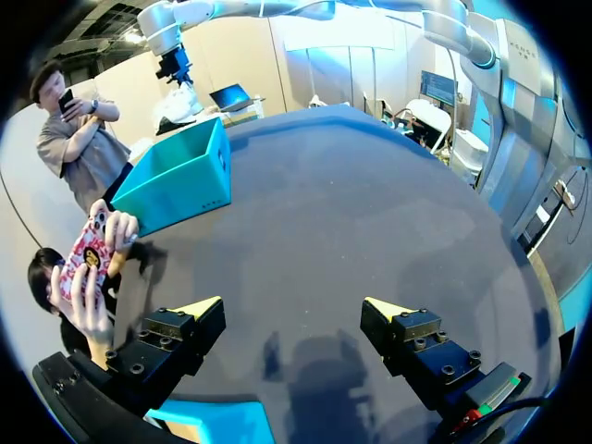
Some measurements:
Input: How far would I have to move to get from the surface at [281, 207] to the surface at [182, 124] in a straight line? Measure in centimeters. A rough figure will do.
Output: approximately 32cm
Input: Can you tell how far the surface at [228, 102] is from the camera? Measure in centimeters. A rough figure will do.
Output: approximately 153cm
Input: What's the range from the camera to the surface at [294, 77]? Measure in centimeters. A rough figure will do.
Output: approximately 175cm
Input: Depth estimate for the surface at [166, 272], please. Measure in centimeters. A rough figure will do.
Output: approximately 34cm
Input: Give an estimate of the distance between the surface at [166, 272] and the surface at [294, 77]. Measure in centimeters. A rough figure will do.
Output: approximately 229cm
Input: What's the depth to the surface at [271, 297]? Measure in centimeters. A rough figure will do.
Output: approximately 29cm
